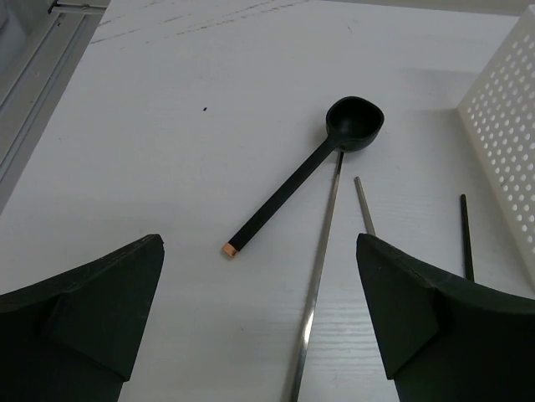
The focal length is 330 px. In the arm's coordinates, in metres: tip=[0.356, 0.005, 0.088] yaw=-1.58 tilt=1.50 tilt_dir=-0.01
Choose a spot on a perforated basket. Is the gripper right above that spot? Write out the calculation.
Perforated basket: pixel (496, 109)
Going straight down, the gripper lands at: (253, 299)
Error right in the image ≈ 0.204 m
Error up in the image ≈ 0.152 m
Image right, in the arm's axes = (cos(yaw), sin(yaw)) = (cos(-1.58), sin(-1.58)) = (-0.009, -1.000)
Image up, in the arm's axes = (-sin(yaw), cos(yaw)) = (1.000, -0.009)
Move = error right * image right + error up * image up = 0.204 * (-0.009, -1.000) + 0.152 * (1.000, -0.009) = (0.150, -0.205) m
New position = tip + move = (0.356, 0.005) + (0.150, -0.205) = (0.506, -0.200) m
Length of the move = sqrt(0.150^2 + (-0.205)^2) = 0.254 m
Lined up (within 0.02 m)? 0.254 >= 0.02, so no
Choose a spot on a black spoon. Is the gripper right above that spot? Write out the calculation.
Black spoon: pixel (355, 121)
Going straight down, the gripper lands at: (253, 299)
Error right in the image ≈ 0.087 m
Error up in the image ≈ 0.153 m
Image right, in the arm's axes = (cos(yaw), sin(yaw)) = (cos(-1.58), sin(-1.58)) = (-0.009, -1.000)
Image up, in the arm's axes = (-sin(yaw), cos(yaw)) = (1.000, -0.009)
Move = error right * image right + error up * image up = 0.087 * (-0.009, -1.000) + 0.153 * (1.000, -0.009) = (0.152, -0.088) m
New position = tip + move = (0.356, 0.005) + (0.152, -0.088) = (0.508, -0.083) m
Length of the move = sqrt(0.152^2 + (-0.088)^2) = 0.176 m
Lined up (within 0.02 m)? 0.176 >= 0.02, so no
